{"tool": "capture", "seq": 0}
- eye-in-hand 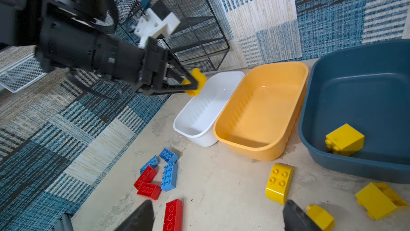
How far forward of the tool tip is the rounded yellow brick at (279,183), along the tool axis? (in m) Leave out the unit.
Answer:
0.130
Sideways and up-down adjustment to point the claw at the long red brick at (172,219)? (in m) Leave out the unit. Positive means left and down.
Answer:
(0.094, 0.229)
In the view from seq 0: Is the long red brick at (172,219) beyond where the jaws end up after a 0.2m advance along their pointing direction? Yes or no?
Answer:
No
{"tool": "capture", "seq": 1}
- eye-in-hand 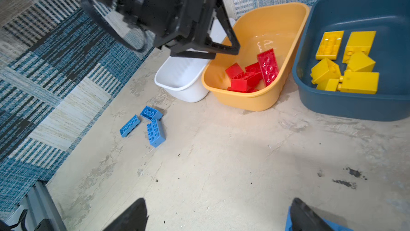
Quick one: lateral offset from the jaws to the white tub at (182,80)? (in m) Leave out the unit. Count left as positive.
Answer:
0.107
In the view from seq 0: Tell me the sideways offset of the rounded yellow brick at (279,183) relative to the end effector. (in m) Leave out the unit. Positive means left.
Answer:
-0.106
